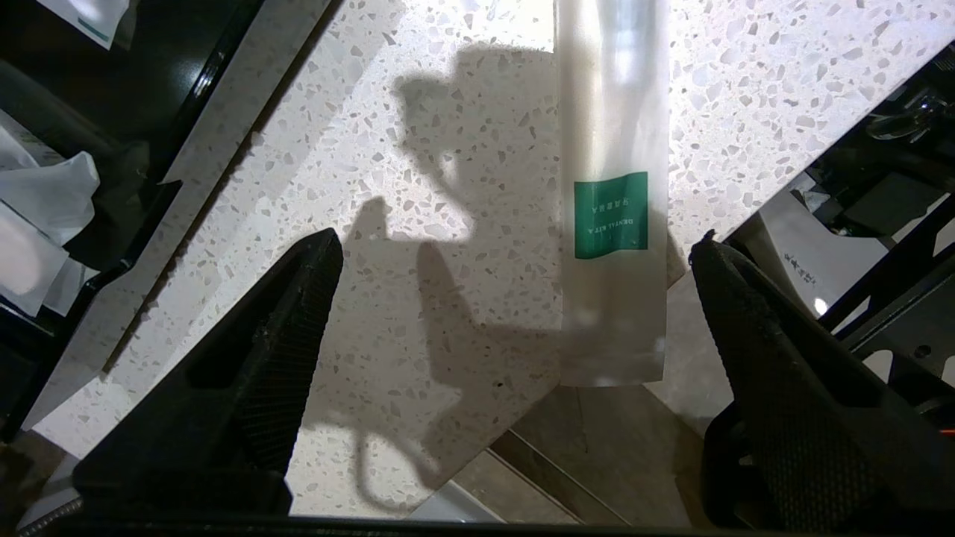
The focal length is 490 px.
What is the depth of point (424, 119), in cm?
17.4
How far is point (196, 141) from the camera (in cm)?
14.0
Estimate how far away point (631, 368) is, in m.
0.196
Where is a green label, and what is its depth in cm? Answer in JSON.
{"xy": [612, 209], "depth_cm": 16.9}
